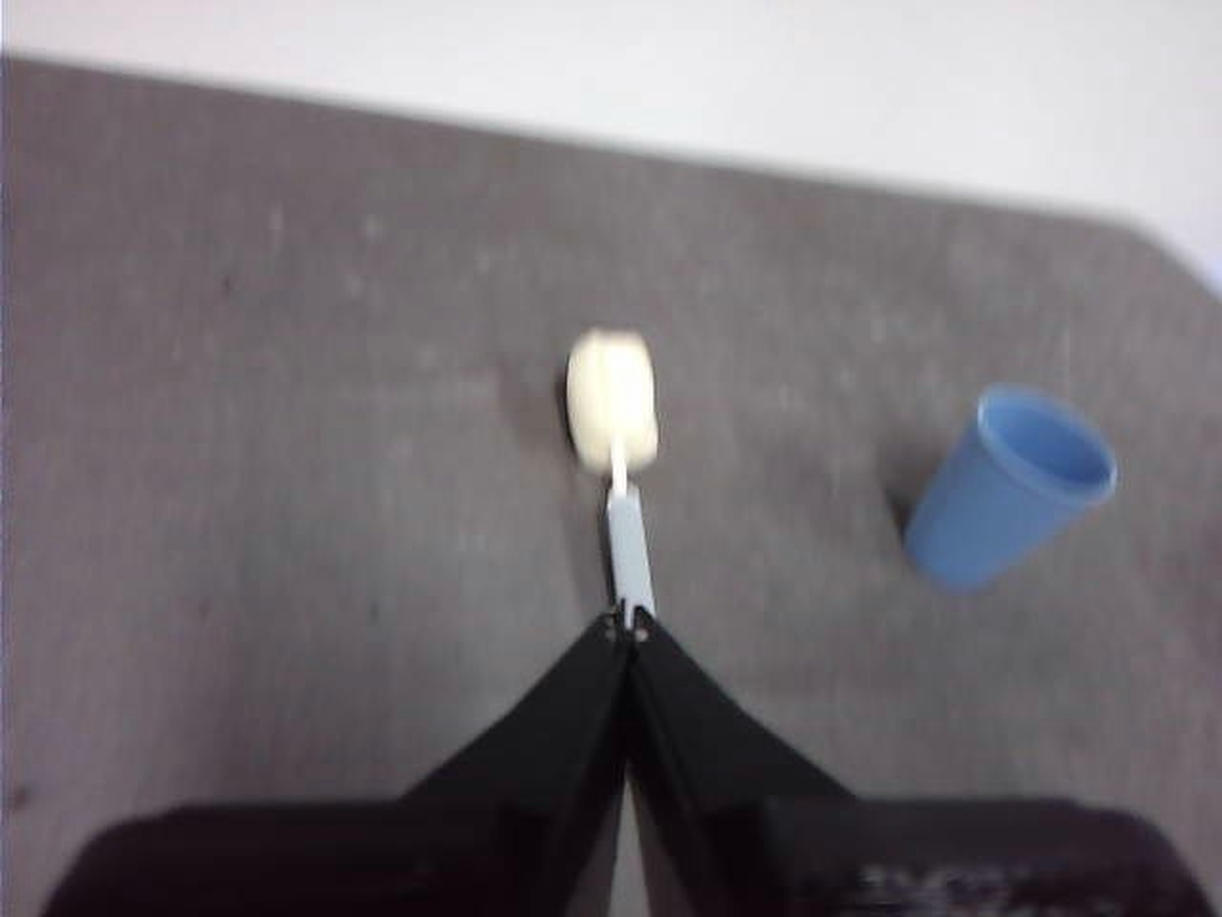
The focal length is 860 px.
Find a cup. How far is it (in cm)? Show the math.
Pixel: (1028, 467)
Edge pixels: (959, 591), (1068, 407)
Size in pixels = sqrt((1068 - 959)^2 + (591 - 407)^2) = 214 px
Physical size ≈ 13.0 cm
Depth = focal length * physical size / size in pixels = 860 * 13.0 / 214 = 52.2 cm
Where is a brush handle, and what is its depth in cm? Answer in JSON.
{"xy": [625, 524], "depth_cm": 46.6}
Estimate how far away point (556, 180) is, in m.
0.754
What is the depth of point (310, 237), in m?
0.596
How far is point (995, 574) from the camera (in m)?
0.556
